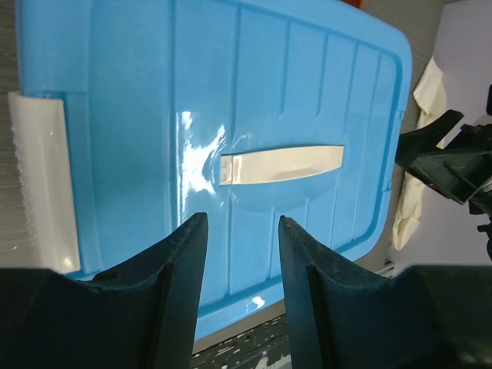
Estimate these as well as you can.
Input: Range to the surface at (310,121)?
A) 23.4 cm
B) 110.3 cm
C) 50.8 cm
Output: A
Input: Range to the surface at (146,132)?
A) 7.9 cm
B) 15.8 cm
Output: B
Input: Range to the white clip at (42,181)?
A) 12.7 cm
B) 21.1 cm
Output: A
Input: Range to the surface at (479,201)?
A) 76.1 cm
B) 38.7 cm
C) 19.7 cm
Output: B
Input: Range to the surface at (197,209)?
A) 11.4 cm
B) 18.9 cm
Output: B
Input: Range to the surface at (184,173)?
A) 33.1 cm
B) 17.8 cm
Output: B
